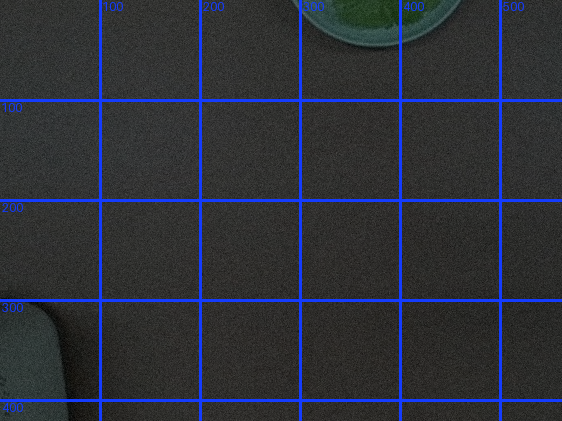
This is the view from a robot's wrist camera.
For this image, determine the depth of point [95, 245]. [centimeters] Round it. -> 67
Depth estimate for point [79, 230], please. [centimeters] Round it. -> 67
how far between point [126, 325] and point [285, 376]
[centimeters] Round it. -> 18
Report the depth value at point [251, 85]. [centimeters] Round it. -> 65
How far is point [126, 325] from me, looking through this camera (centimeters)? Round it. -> 68
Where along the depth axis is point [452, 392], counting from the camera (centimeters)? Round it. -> 68
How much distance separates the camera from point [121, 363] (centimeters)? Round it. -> 68
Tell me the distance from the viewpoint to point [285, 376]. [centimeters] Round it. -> 68
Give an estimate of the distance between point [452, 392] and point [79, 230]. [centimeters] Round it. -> 44
